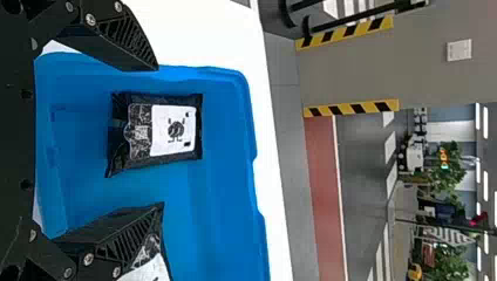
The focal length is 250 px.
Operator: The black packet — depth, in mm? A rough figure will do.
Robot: 267 millimeters.
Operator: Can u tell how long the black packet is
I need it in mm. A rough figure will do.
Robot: 108 millimeters.
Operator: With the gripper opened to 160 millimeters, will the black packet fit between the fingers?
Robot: Yes.
